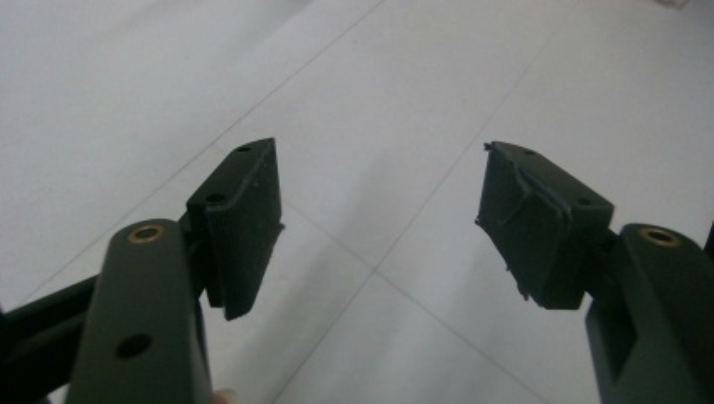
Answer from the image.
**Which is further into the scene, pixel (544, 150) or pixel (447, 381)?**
Pixel (544, 150)

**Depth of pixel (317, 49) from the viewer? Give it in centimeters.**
Around 19.3cm

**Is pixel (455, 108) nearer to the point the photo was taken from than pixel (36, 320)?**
Nope

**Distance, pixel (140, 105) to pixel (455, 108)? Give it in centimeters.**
Around 15.2cm

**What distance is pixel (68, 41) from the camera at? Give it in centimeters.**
Around 18.6cm

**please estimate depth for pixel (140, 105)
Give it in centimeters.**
Around 17.2cm

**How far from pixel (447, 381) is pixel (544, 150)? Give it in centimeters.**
Around 11.6cm

